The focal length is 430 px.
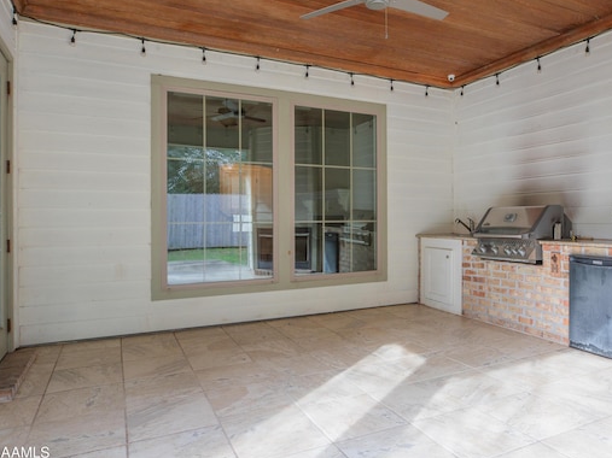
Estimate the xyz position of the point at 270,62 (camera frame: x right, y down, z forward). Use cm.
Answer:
(-39, -187, 484)

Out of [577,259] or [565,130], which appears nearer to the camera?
[577,259]

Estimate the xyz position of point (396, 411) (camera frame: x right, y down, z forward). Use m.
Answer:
(0.55, 1.10, 2.61)

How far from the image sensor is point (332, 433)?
7.79 ft

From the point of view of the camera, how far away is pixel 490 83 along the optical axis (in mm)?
5312

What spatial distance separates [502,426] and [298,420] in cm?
115

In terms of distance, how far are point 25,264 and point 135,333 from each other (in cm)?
114

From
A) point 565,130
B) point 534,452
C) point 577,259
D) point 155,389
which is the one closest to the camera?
point 534,452

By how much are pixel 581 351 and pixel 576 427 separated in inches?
60.4

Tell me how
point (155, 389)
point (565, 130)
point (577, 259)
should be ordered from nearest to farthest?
1. point (155, 389)
2. point (577, 259)
3. point (565, 130)

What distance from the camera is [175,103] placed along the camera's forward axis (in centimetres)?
449

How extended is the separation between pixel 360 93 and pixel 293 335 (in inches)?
119

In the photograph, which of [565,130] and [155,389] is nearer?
[155,389]

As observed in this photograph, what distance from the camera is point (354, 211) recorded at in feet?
17.6

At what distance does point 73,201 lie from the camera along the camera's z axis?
4.11 m

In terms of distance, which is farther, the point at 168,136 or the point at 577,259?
the point at 168,136

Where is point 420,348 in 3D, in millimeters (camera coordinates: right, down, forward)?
(1008, 1051, 3785)

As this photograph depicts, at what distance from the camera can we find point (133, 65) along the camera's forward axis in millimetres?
4287

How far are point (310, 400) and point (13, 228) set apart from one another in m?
2.97

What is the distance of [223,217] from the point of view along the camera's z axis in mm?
4695

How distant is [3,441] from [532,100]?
5.42m

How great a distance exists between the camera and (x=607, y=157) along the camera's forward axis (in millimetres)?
3988

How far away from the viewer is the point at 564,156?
173 inches
